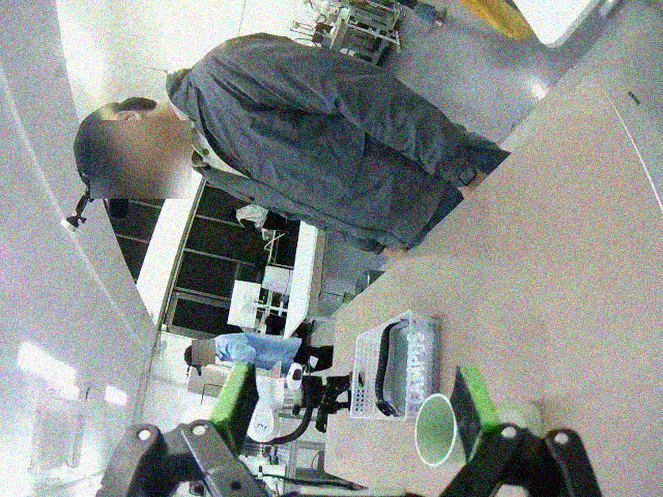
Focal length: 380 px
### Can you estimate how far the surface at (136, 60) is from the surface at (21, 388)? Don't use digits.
Thirteen feet.

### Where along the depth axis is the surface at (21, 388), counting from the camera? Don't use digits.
Six feet.

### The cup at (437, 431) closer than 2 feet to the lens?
Yes.

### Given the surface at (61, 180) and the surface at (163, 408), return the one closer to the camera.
The surface at (61, 180).

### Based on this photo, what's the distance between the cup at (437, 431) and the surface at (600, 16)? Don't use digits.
Six feet.

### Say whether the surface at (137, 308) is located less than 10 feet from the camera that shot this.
No.

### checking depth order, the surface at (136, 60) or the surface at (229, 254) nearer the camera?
The surface at (136, 60).

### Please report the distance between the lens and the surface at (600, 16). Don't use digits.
Four feet.

